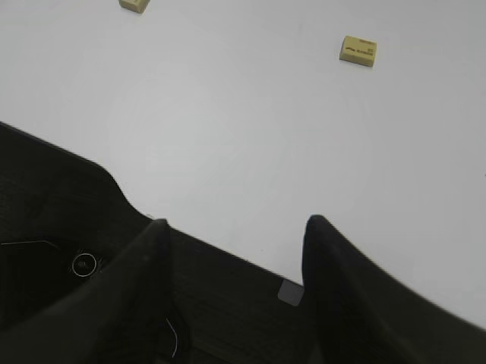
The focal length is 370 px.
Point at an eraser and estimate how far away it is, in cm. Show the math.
Location: (358, 51)
Edges: (341, 46), (374, 55)
Apparent span = √((374 − 341)² + (55 − 46)²) = 34 px
Actual span ≈ 3.3 cm
Distance = focal length × actual span ÷ apparent span = 370 × 3.3 ÷ 34 = 35.9 cm
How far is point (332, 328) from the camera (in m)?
0.094
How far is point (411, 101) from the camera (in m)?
0.359
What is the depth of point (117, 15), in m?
0.368
